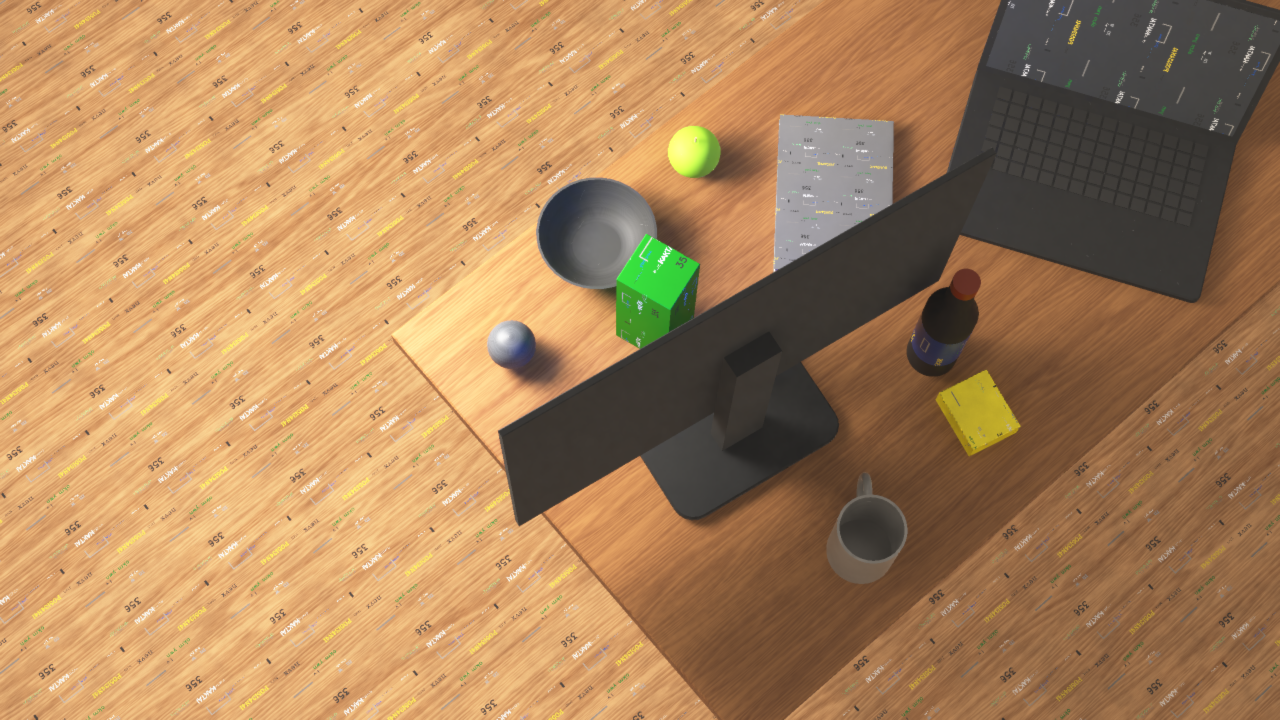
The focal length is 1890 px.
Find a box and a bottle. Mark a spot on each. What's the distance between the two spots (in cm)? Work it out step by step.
Box: pixel (977, 412), depth ≈ 217.5 cm
Bottle: pixel (945, 325), depth ≈ 207.4 cm
Gap in the image plane ≈ 11.2 cm
Depth gap = 217.5 − 207.4 = 10.1 cm
Distance = √(gap in the image plane² + depth gap²) = √(11.2² + 10.1²) = 15.1 cm
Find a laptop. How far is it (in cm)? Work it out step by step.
Pixel: (1114, 131)
Opposite edges: (974, 79), (1233, 156)
Size in the image = √((1233 − 974)² + (156 − 79)²) = 270 px
Actual size ≈ 32.7 cm
Depth = focal length × actual size / size in the image = 1890 × 32.7 / 270 = 228.9 cm
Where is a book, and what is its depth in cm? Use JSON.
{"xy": [828, 179], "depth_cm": 228.1}
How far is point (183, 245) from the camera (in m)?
3.14
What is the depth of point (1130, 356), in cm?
222.9
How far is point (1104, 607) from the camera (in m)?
2.97
